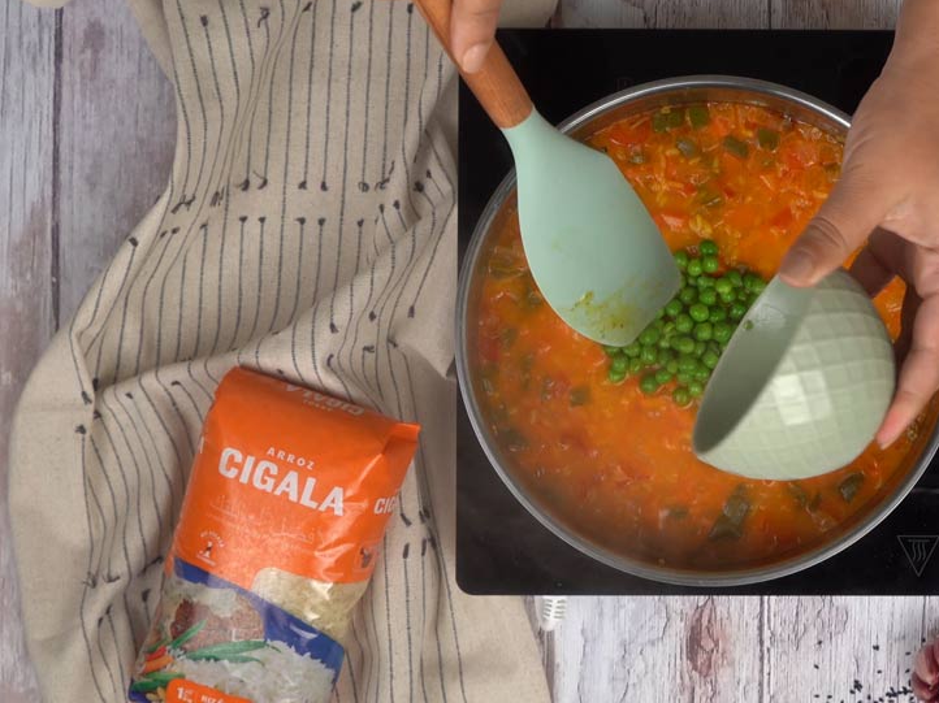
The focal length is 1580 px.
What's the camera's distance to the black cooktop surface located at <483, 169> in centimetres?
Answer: 92.1
